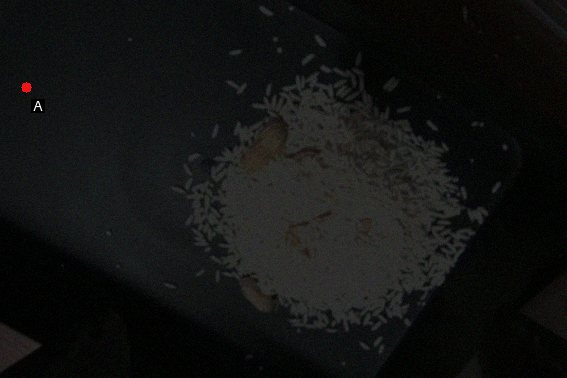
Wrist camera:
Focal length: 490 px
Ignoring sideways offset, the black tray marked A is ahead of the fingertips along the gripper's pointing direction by 14.6 cm.
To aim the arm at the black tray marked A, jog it 12.6 cm left and 0.5 cm up.
